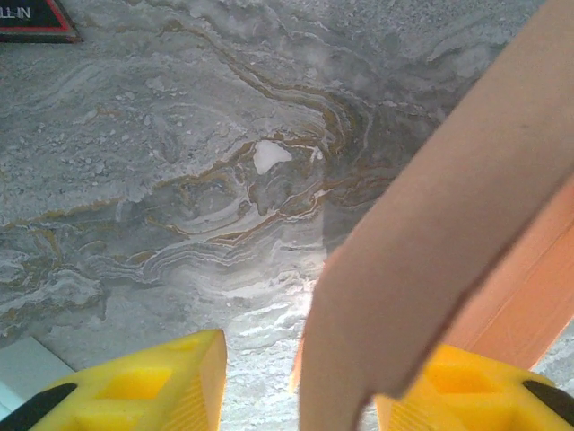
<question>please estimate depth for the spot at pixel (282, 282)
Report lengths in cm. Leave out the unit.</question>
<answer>20.8</answer>
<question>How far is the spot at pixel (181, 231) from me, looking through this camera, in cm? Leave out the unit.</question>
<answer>20.3</answer>
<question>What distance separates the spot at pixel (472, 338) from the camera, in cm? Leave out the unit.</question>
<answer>20.3</answer>
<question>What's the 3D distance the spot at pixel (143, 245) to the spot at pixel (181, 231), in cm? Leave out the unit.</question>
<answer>2.4</answer>
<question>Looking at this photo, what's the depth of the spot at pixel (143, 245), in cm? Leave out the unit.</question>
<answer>20.3</answer>
